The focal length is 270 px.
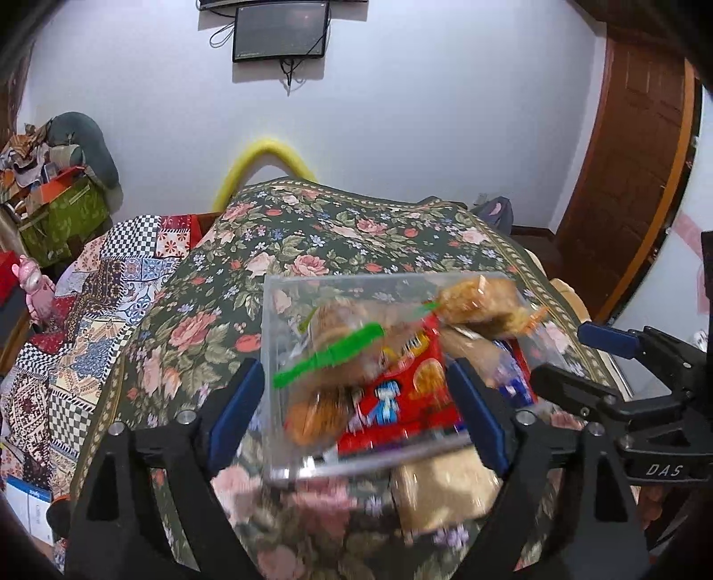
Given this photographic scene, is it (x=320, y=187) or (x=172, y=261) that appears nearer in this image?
(x=320, y=187)

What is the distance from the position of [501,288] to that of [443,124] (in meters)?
1.355

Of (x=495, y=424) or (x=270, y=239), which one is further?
(x=270, y=239)

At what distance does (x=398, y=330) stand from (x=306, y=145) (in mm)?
1241

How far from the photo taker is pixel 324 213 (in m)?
0.511

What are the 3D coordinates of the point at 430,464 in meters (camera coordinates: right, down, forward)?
(0.051, 0.123, 0.158)

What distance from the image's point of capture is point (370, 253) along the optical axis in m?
0.408

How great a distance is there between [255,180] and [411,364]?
4.288ft

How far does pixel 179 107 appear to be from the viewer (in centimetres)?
86.2

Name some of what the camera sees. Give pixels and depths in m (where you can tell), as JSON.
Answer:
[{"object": "red biscuit pack", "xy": [401, 393], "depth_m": 0.170}, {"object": "clear plastic box", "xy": [272, 321]}, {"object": "bedspread", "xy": [312, 250], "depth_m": 0.380}, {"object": "wooden door", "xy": [633, 156]}, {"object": "tan snack pack", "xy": [446, 495], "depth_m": 0.139}, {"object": "patchwork quilt", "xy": [80, 312]}]

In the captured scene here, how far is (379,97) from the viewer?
42.14 inches

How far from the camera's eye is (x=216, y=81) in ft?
2.764

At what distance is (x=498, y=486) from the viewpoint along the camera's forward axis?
0.140 metres

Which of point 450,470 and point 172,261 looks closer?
point 450,470

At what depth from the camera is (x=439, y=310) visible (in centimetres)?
22.2

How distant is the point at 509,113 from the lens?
117.7 cm

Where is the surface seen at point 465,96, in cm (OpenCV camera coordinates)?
(57.1, -100.8, 109.9)

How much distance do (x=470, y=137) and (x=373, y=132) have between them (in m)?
0.568
